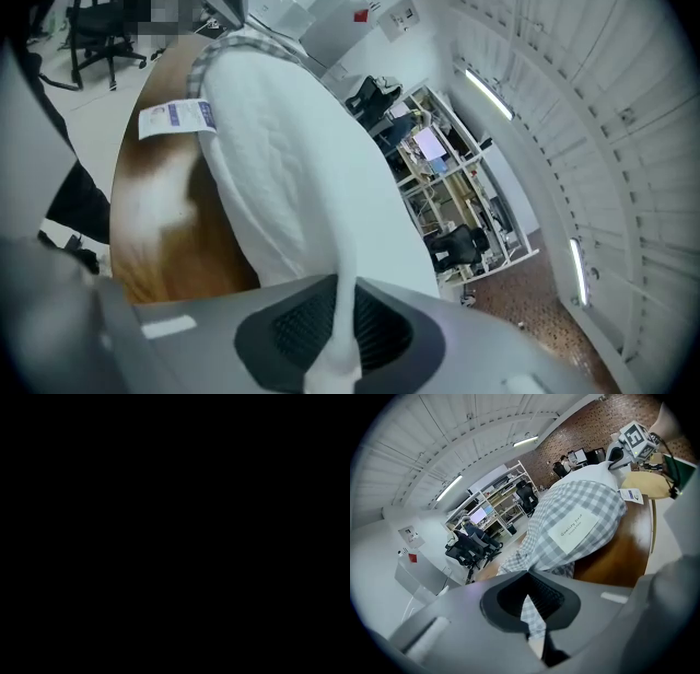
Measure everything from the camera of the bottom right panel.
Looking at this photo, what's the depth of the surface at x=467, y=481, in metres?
2.60 metres
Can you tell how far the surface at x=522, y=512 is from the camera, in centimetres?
316 centimetres
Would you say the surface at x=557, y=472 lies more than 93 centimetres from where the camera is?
yes
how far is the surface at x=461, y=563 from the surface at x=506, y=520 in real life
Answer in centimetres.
218 centimetres
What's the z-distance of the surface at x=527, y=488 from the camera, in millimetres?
2094 millimetres
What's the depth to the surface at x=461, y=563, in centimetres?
174 centimetres
